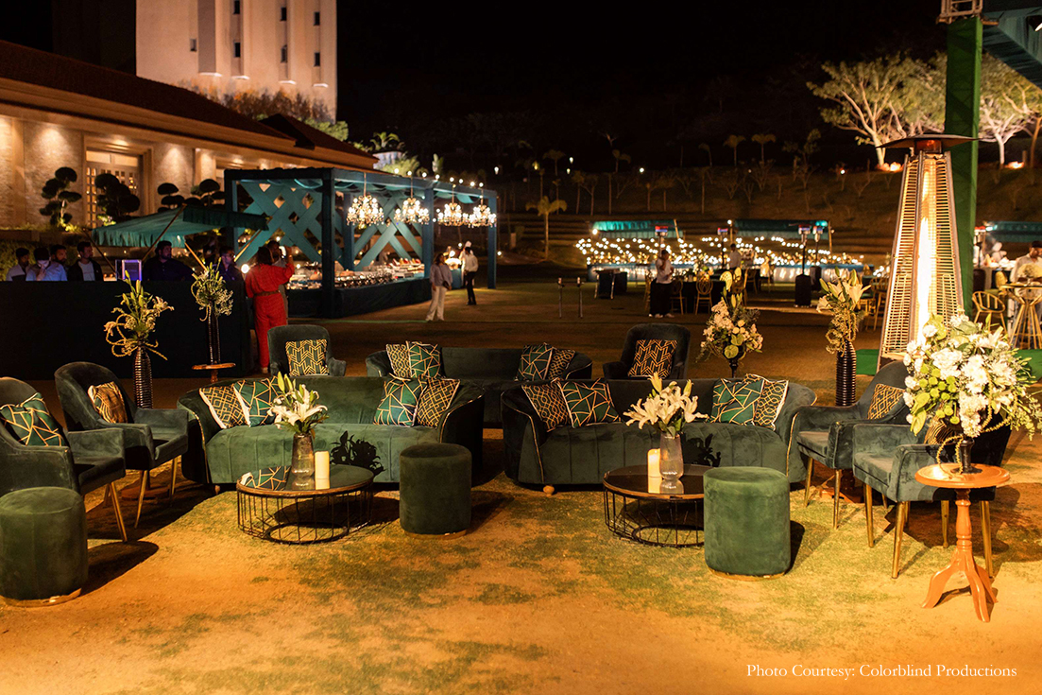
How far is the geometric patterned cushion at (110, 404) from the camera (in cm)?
614.1
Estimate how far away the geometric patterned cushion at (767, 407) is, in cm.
633.6
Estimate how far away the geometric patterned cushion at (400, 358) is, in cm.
754.7
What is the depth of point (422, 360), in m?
7.53
